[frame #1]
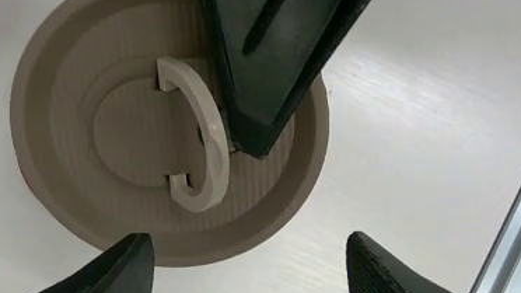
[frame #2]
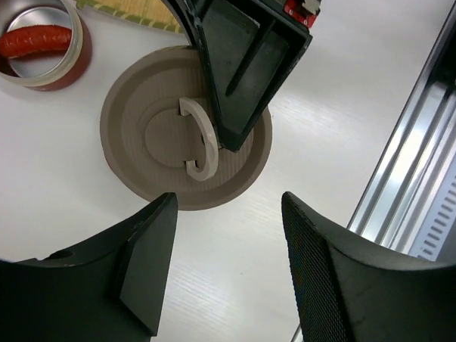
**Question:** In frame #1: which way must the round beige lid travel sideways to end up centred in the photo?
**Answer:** right

